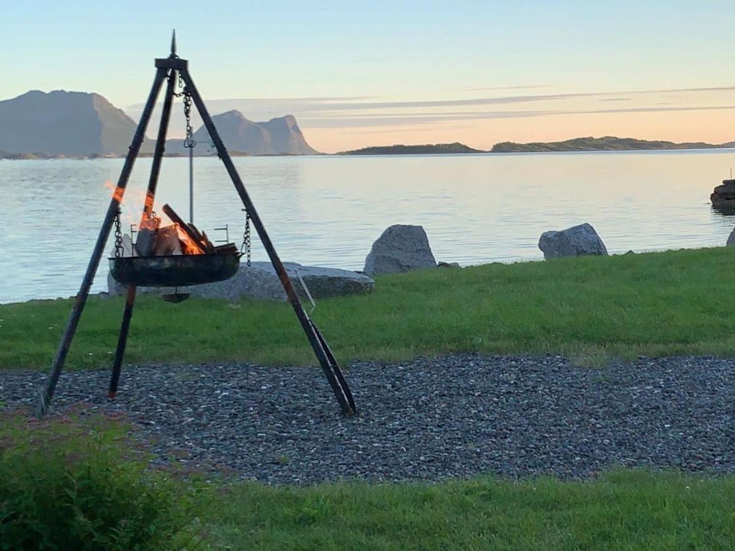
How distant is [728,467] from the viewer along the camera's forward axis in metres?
6.68

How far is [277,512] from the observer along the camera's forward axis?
5548 millimetres

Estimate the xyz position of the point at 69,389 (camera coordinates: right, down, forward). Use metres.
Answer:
(-2.92, 1.12, 9.44)

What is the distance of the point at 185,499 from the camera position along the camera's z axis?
12.9 feet

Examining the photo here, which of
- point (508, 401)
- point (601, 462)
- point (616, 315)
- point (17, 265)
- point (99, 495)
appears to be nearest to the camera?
point (99, 495)

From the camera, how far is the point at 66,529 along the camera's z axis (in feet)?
12.1

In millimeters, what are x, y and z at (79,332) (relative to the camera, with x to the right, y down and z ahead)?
(-3538, 695, 11817)

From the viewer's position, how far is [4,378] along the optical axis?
9.79 metres

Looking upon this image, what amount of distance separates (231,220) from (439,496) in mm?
33734

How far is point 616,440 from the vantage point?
733 centimetres

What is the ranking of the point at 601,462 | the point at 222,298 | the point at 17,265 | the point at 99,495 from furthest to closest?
the point at 17,265, the point at 222,298, the point at 601,462, the point at 99,495

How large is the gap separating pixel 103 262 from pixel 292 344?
16476 millimetres

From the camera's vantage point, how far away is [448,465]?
22.3ft

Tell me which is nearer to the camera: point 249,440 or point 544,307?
point 249,440

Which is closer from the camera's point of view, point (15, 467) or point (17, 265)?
point (15, 467)

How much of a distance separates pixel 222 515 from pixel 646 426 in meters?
3.81

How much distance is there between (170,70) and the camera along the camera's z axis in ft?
26.3

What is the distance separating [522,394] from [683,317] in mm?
3731

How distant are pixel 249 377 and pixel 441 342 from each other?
2360 mm

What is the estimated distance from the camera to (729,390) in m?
8.66

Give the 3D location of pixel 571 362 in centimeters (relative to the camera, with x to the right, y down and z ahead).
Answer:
(209, 90, 984)

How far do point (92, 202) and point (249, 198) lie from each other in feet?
158

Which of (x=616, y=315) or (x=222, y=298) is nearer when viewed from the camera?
(x=616, y=315)
